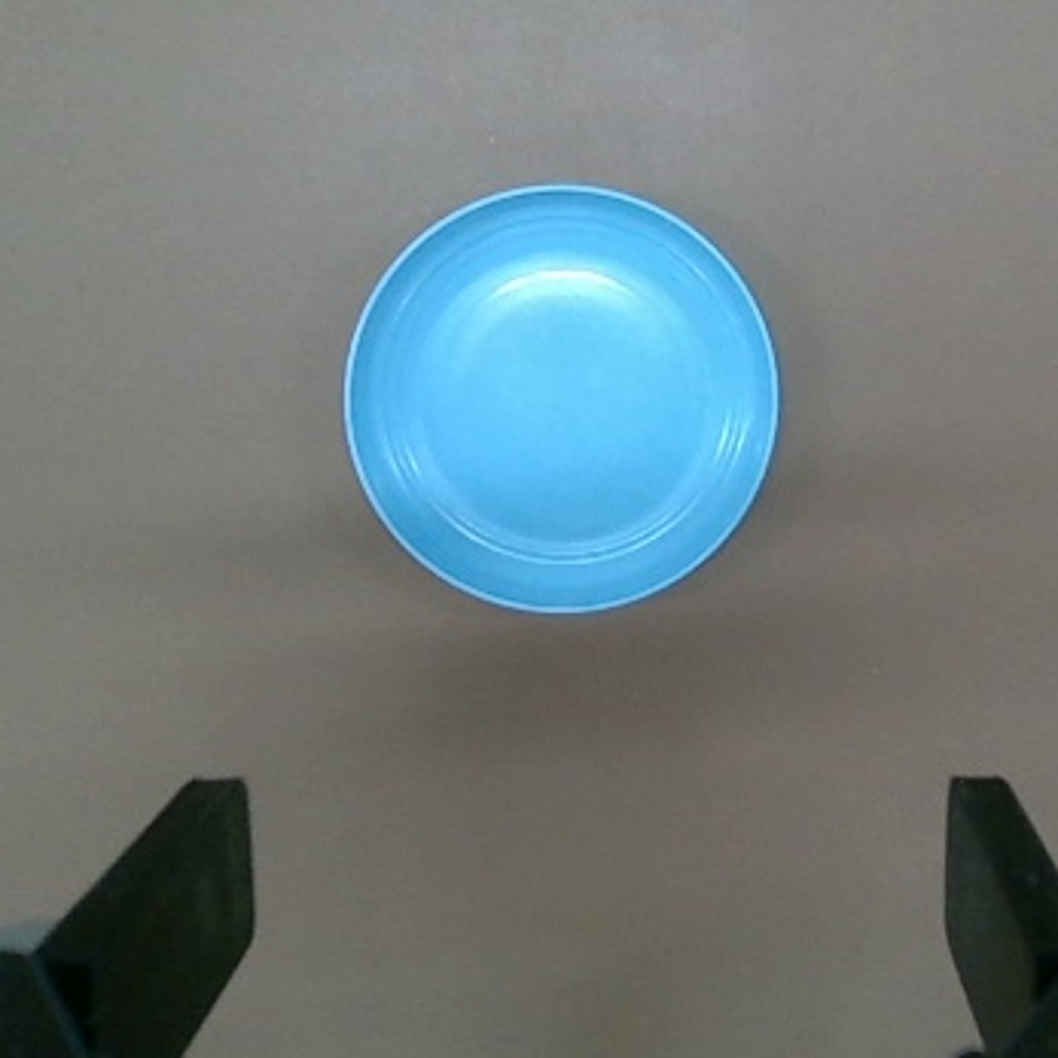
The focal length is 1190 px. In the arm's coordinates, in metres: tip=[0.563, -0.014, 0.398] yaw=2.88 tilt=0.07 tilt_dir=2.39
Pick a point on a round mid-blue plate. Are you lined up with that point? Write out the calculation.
Round mid-blue plate: at (562, 358)
Where the gripper would land: (603, 388)
Error right in the image ≈ -0.018 m
Error up in the image ≈ 0.015 m
Image right, in the arm's axes = (cos(yaw), sin(yaw)) = (cos(2.88), sin(2.88)) = (-0.966, 0.259)
Image up, in the arm's axes = (-sin(yaw), cos(yaw)) = (-0.259, -0.966)
Move = error right × image right + error up × image up = -0.018 × (-0.966, 0.259) + 0.015 × (-0.259, -0.966) = (0.014, -0.019) m
New position = tip + move = (0.563, -0.014) + (0.014, -0.019) = (0.577, -0.033) m
Length of the move = √(0.014² + (-0.019)²) = 0.024 m
Lined up (within 0.02 m)? 0.024 ≥ 0.02, so no
